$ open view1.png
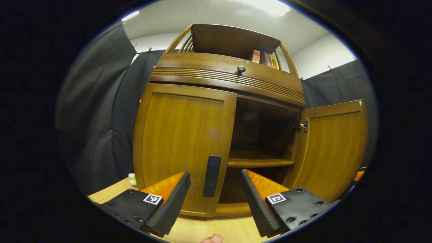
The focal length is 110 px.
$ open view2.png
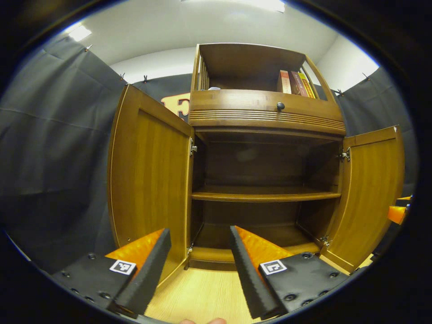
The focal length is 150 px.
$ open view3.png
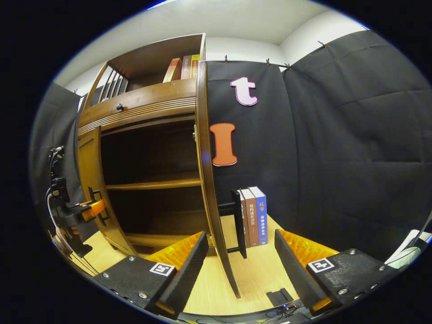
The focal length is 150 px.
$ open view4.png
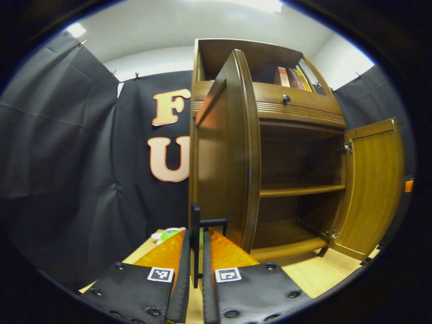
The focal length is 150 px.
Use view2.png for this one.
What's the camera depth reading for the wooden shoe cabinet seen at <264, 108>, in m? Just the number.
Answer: 0.41
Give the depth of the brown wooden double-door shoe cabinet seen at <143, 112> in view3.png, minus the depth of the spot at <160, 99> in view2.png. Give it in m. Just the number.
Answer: -0.55
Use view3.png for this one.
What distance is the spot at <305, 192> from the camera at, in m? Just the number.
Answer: 0.92
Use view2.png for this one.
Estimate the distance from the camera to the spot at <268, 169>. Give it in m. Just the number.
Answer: 0.73
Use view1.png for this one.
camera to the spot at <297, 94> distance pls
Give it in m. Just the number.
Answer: 0.32
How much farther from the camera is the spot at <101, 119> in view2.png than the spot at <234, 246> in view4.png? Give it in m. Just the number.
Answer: 0.58
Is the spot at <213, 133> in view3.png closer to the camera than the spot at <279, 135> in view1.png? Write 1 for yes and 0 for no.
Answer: 0
